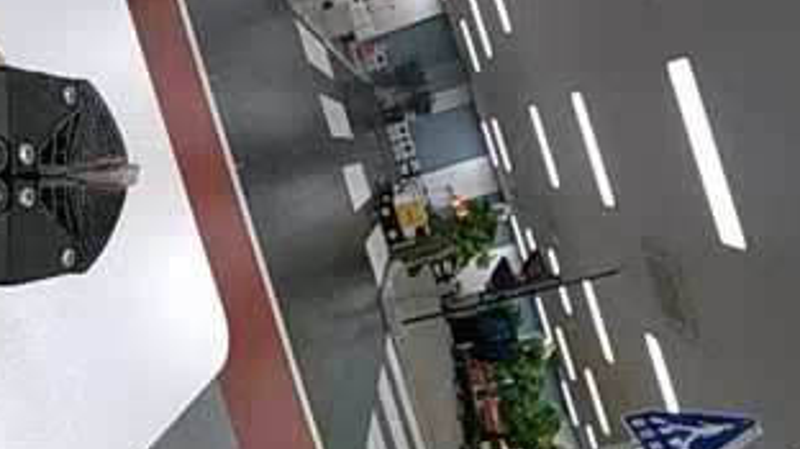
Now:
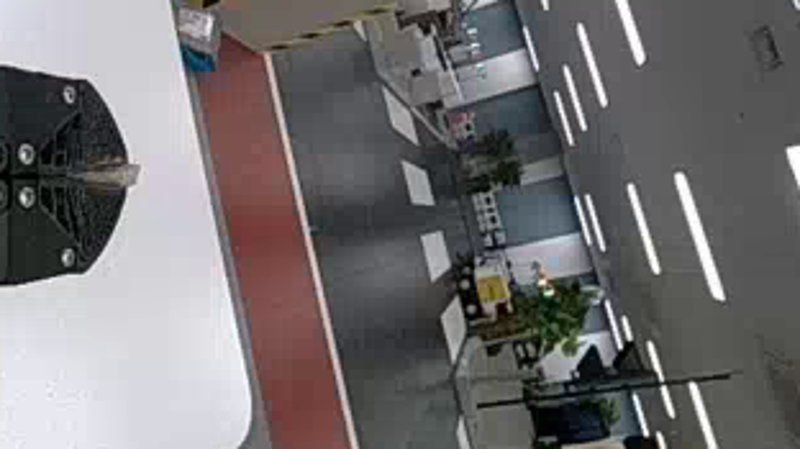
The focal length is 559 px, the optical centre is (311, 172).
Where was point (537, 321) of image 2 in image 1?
[452, 240]
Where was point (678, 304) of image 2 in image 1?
[574, 212]
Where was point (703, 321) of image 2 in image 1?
[596, 226]
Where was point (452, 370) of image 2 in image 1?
[378, 293]
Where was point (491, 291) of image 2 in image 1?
[409, 216]
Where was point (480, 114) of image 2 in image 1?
[391, 45]
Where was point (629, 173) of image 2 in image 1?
[531, 96]
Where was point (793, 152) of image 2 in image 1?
[673, 66]
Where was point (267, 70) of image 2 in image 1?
[179, 5]
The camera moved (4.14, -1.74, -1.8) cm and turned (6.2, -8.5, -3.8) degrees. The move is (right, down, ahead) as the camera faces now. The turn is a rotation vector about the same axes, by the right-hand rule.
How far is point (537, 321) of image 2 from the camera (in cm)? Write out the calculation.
In image 1: (452, 240)
Lens distortion: small
With the camera's turn undone = (452, 240) rotated by (-6.2, 8.5, 3.8) degrees = (541, 320)
Disparity in x = 541 − 537 = 4 px, too small to triangulate
Estimated depth ≈ 811.8 cm
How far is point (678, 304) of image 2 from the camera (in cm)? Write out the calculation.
In image 1: (574, 212)
Lens distortion: small
With the camera's turn undone = (574, 212) rotated by (-6.2, 8.5, 3.8) degrees = (683, 302)
Disparity in x = 683 − 678 = 5 px, too small to triangulate
Estimated depth ≈ 693.0 cm
